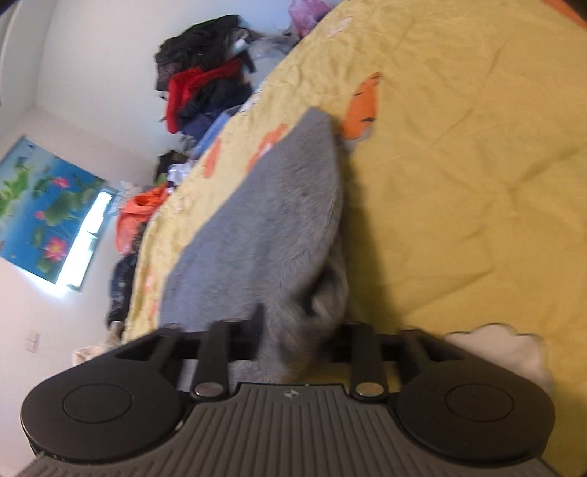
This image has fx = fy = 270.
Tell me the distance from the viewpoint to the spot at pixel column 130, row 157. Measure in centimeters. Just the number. 265.0
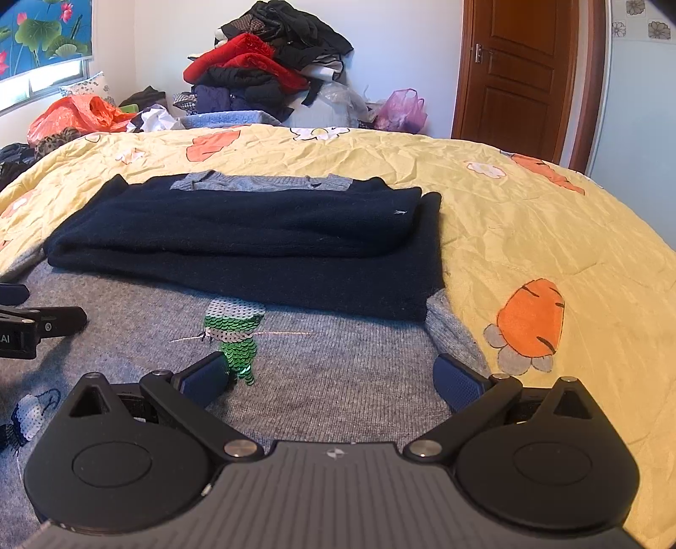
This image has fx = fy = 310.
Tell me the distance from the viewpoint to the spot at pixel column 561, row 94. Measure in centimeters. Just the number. 151.8
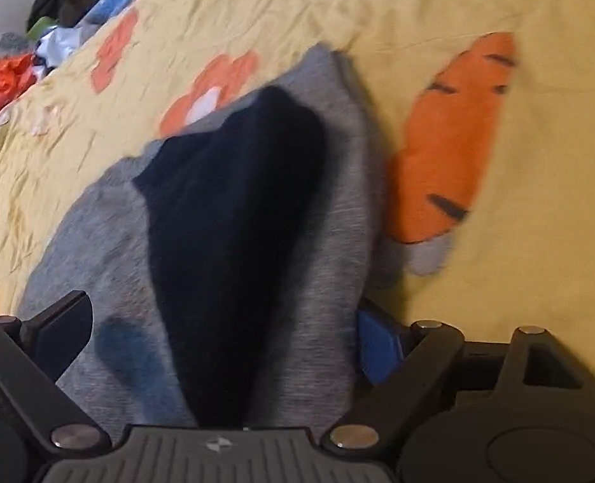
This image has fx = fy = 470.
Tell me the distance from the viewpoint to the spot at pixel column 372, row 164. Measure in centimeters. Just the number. 15.7
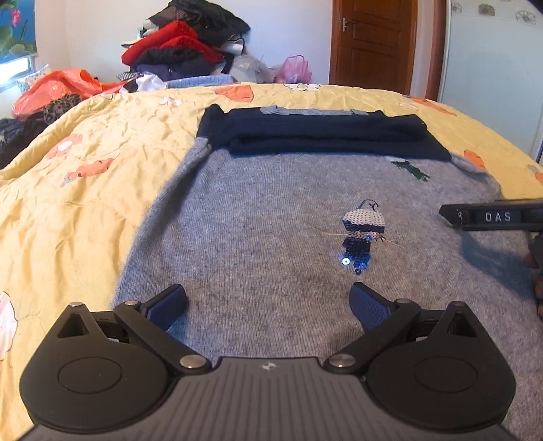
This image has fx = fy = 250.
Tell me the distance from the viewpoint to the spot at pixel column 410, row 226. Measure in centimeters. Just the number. 18.7
